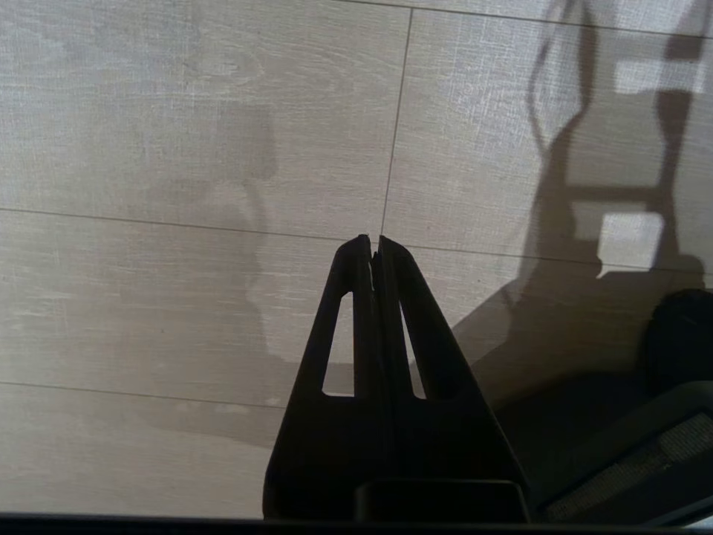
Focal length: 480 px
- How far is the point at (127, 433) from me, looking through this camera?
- 52.6 cm.
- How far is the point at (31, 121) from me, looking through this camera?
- 40.1 cm.
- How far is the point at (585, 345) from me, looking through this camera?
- 49.9 cm.
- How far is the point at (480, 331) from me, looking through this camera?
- 48.9 cm.
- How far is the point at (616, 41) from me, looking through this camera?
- 39.3 cm.
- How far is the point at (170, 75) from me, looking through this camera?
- 39.2 cm.
